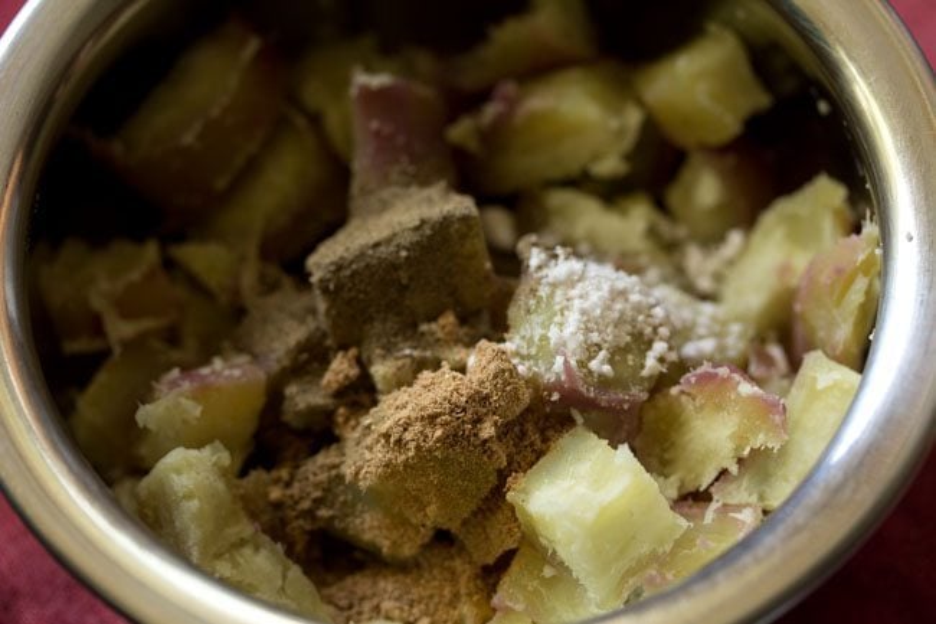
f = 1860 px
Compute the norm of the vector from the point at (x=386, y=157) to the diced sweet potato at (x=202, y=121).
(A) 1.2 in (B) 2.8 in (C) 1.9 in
(A)
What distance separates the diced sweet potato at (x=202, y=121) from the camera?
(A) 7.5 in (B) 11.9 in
(B)
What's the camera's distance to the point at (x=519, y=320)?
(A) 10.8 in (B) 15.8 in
(A)
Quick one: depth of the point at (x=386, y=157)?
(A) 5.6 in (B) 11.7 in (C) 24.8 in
(B)
